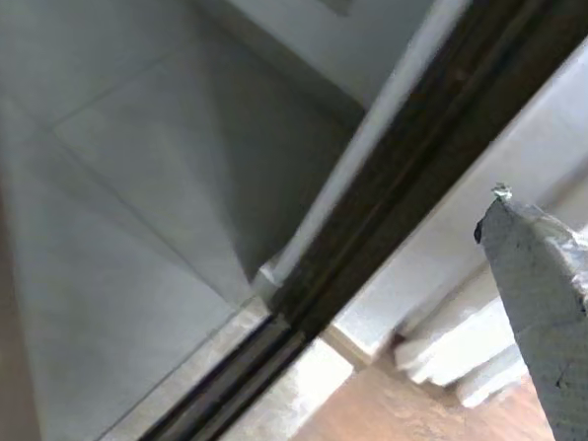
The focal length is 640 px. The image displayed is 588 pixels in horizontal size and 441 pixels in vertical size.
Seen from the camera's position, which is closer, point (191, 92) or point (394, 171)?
point (394, 171)

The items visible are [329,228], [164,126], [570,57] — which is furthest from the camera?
[164,126]

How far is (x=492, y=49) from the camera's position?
0.719 metres

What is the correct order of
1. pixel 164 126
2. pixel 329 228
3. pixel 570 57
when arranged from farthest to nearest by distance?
1. pixel 164 126
2. pixel 329 228
3. pixel 570 57

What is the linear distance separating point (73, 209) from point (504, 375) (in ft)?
2.865

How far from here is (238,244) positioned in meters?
1.366

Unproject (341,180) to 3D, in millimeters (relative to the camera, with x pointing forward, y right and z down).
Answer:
(992, 66, -59)

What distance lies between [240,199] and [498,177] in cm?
70.3

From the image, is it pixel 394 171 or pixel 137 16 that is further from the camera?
pixel 137 16

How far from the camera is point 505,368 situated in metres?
1.166

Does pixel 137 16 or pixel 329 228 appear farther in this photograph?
pixel 137 16

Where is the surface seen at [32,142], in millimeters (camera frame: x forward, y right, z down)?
(1315, -566, -171)

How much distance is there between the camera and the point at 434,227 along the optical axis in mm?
935

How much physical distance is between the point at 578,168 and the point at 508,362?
18.85 inches

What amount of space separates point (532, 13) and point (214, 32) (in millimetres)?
1100

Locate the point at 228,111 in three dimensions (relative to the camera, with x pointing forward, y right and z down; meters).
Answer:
(1.533, -0.162, -0.257)

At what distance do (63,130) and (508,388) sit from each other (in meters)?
1.062

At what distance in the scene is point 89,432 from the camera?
3.515 feet

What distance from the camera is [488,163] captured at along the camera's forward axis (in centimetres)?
81.9

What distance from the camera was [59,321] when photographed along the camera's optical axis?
3.766 feet

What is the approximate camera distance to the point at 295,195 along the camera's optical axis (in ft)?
4.832

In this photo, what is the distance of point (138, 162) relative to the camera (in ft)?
4.533

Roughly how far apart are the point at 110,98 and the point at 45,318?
1.824 ft
